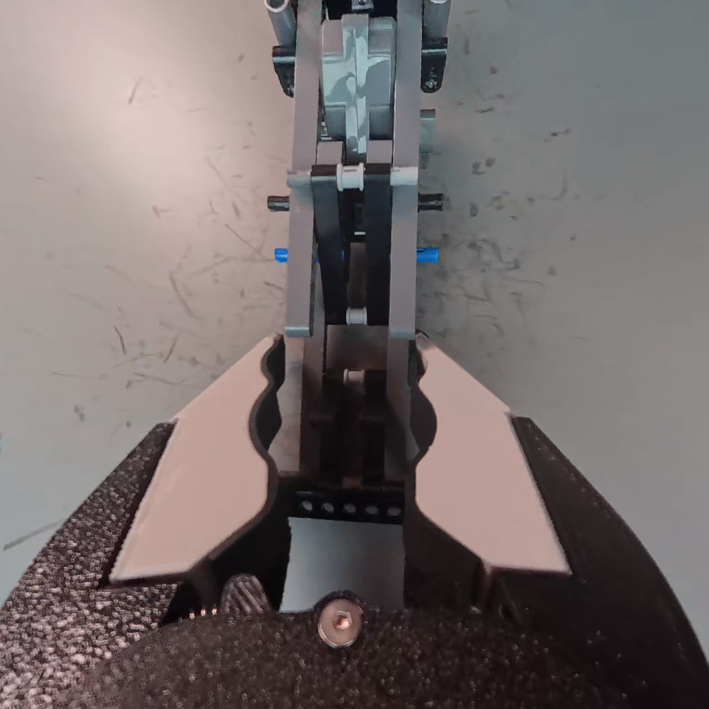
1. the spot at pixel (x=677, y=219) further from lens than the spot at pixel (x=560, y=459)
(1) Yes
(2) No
(1)
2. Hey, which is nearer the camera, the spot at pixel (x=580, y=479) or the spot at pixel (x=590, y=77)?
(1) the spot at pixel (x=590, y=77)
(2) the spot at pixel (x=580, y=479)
(2)
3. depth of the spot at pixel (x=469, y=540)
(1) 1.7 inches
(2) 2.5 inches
(2)
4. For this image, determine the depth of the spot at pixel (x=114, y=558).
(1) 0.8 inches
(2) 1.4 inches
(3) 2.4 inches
(3)
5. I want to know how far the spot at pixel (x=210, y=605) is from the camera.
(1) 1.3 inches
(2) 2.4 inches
(2)
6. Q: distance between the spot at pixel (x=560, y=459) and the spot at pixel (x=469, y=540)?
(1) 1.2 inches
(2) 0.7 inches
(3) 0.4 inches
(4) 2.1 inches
(1)
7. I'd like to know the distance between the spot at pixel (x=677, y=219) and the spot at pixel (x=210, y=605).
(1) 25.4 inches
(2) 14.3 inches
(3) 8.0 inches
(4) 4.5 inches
(3)
